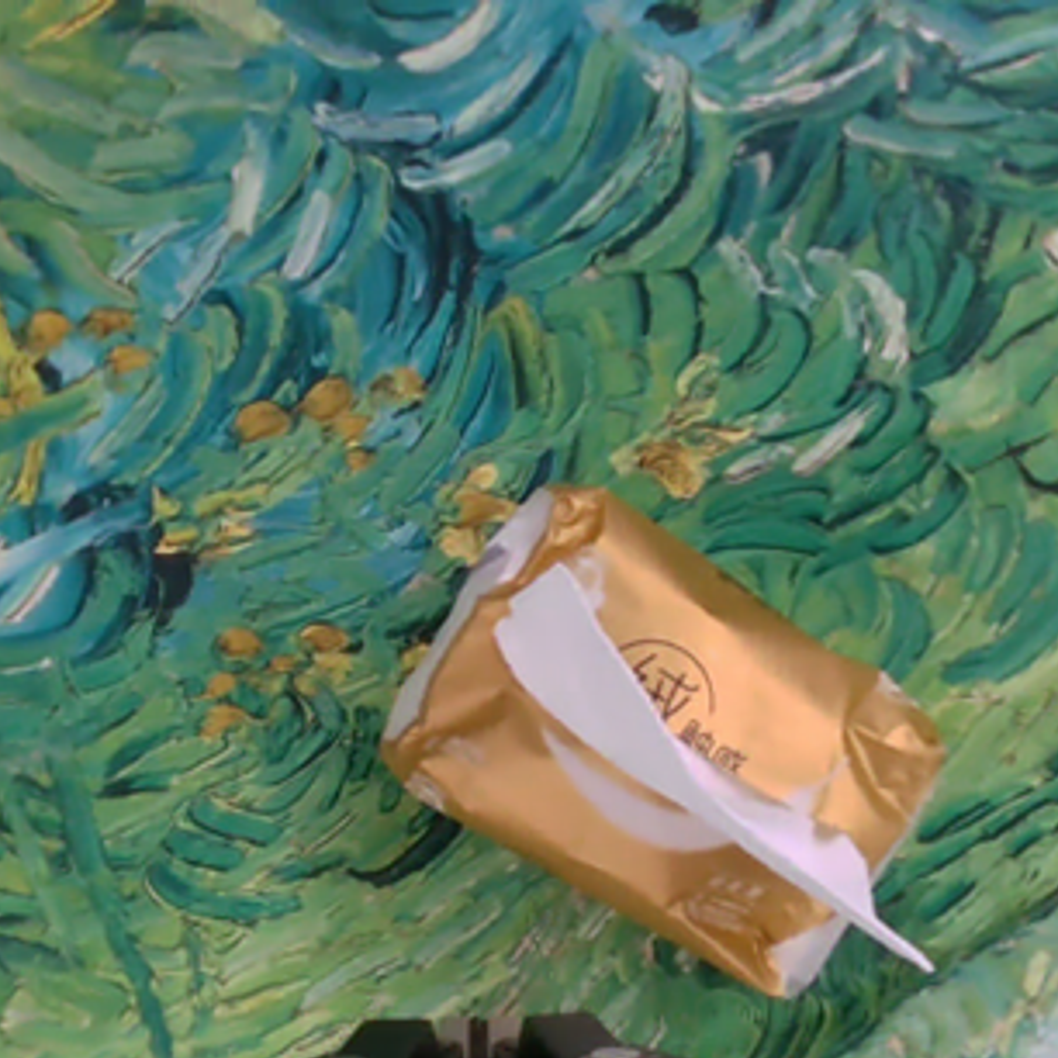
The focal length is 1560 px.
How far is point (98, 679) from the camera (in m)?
0.455
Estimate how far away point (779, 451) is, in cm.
46.3
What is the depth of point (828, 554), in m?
0.465
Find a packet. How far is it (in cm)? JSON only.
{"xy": [634, 727], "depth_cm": 35.4}
